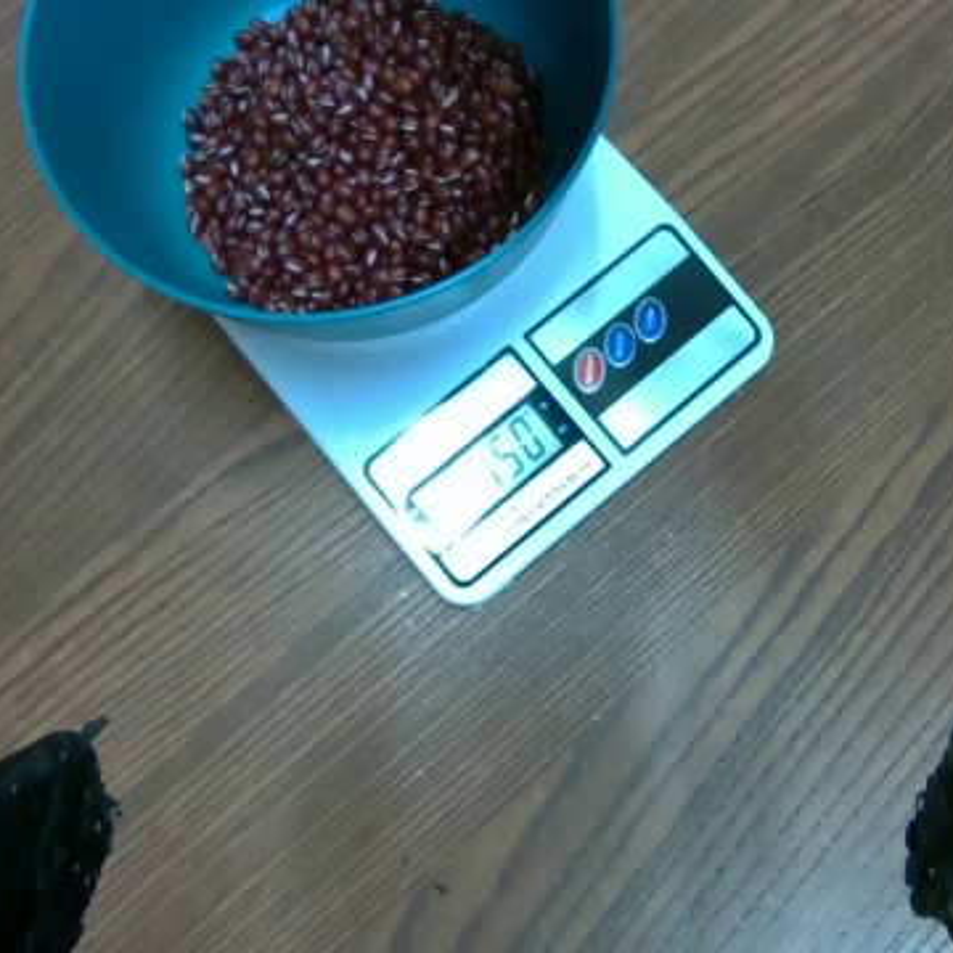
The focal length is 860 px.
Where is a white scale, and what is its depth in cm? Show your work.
Pixel: (491, 419)
Edges: (339, 473), (666, 200)
Apparent span = √((666 - 339)² + (473 - 200)²) = 426 px
True span ≈ 15.3 cm
Distance = focal length · true span / apparent span = 860 · 15.3 / 426 = 30.9 cm
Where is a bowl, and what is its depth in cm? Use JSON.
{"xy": [115, 54], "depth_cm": 26.6}
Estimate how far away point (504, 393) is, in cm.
30.1
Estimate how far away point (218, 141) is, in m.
0.288
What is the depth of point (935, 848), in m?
0.094
